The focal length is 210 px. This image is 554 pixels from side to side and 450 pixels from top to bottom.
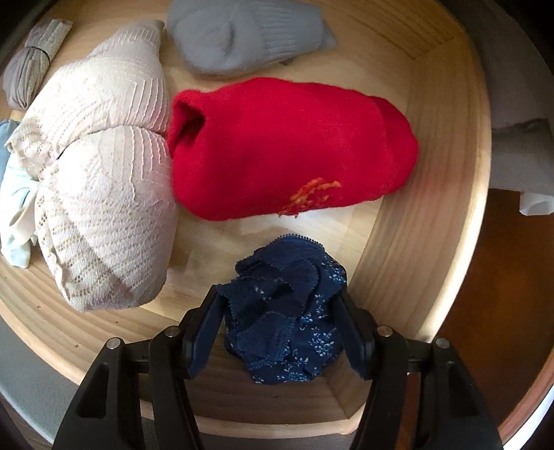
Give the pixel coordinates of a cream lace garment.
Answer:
(104, 194)

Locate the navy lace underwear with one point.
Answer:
(287,312)

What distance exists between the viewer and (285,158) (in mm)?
73

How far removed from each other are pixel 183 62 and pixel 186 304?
0.494ft

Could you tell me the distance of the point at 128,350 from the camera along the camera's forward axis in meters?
0.062

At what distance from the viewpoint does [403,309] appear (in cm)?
8.9

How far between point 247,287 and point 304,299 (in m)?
0.028

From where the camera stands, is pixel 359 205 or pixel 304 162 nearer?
pixel 304 162

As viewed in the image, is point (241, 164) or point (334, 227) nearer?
point (241, 164)

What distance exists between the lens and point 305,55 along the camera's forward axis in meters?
0.097

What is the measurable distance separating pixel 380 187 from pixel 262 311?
8.3cm

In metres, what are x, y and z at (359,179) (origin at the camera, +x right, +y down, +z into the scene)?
(0.037, -0.025, 0.088)

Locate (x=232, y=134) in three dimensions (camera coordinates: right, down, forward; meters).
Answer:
(-0.015, -0.035, 0.066)

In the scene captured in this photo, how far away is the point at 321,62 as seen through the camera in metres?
0.100

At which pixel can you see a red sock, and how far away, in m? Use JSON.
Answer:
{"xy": [287, 149], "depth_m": 0.071}

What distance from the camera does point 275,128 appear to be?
0.067 m

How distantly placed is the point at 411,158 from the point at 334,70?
0.243 ft

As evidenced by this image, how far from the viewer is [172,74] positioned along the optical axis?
3.50 inches

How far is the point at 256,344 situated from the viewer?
0.299 ft
